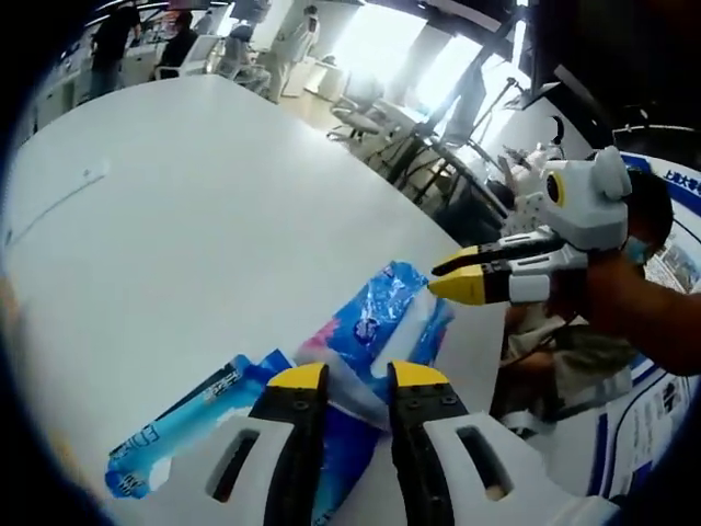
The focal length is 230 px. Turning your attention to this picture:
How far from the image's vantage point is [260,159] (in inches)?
12.04

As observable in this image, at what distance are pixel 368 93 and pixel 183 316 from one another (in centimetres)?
278.4

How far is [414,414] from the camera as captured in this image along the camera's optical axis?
65 millimetres

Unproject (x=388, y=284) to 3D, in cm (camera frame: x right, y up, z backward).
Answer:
(2.4, -1.9, -19.4)

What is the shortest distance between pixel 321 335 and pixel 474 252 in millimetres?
150

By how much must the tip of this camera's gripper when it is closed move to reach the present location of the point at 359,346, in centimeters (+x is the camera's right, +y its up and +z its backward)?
(0.3, -0.3, -1.5)

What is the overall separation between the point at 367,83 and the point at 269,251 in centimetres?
269.6

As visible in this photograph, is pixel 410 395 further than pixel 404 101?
No

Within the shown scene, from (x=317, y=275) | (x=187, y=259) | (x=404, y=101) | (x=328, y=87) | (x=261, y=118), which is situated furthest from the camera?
(x=328, y=87)

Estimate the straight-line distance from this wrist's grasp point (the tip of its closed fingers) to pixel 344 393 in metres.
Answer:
0.03

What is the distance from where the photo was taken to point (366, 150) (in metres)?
2.38

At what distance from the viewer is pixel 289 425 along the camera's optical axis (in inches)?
2.33

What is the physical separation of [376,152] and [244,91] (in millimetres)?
2071

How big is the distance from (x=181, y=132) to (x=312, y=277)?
14.09 inches

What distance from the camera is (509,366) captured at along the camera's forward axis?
524mm

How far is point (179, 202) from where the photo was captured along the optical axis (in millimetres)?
194

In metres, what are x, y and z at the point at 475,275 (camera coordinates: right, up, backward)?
(0.083, -0.010, -0.151)

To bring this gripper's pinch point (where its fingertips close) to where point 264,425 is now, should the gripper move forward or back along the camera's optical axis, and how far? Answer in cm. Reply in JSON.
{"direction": "back", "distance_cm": 6.8}

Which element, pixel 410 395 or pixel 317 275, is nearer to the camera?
pixel 410 395

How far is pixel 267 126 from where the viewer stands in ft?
1.27

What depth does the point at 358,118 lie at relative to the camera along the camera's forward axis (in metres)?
2.02

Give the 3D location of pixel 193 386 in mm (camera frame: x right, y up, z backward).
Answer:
(-117, -88, -113)

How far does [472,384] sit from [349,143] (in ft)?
8.36

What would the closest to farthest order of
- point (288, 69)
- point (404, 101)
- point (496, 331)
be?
1. point (496, 331)
2. point (288, 69)
3. point (404, 101)

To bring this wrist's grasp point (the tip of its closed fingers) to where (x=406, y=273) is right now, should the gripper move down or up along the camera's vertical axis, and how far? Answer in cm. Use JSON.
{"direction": "up", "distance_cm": 3.9}

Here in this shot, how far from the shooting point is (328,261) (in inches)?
9.69
